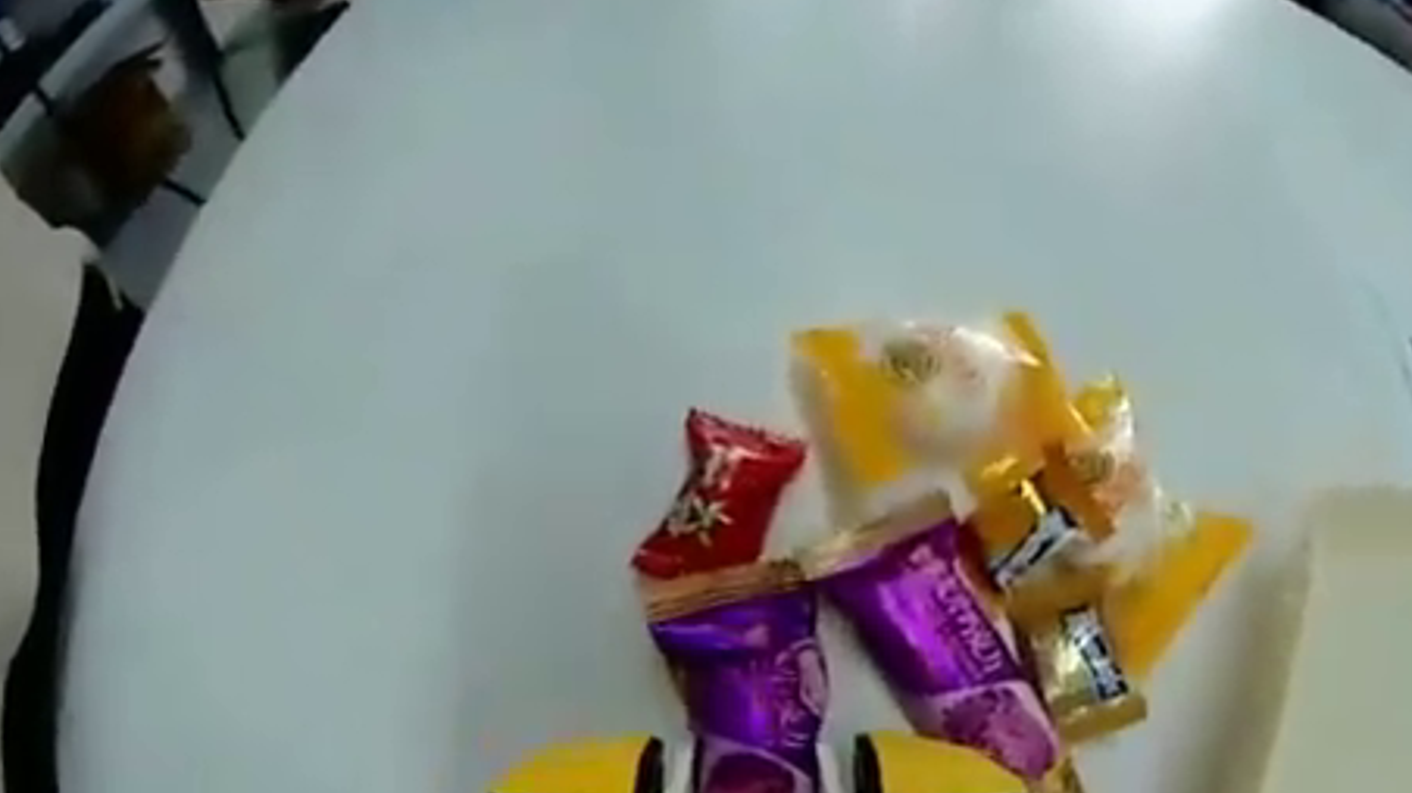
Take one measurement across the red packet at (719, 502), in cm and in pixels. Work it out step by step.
True span: about 3.8 cm
Edge pixels: (692, 573), (749, 428)
Apparent span = sqrt((749 - 692)^2 + (573 - 428)^2) = 156 px
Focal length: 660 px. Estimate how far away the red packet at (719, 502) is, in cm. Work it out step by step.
Depth = focal length * true span / apparent span = 660 * 3.8 / 156 = 16.1 cm
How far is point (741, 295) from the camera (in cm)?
19.2
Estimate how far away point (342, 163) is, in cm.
22.3
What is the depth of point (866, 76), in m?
0.25
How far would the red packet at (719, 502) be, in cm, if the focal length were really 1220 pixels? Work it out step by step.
Depth = focal length * true span / apparent span = 1220 * 3.8 / 156 = 29.7 cm
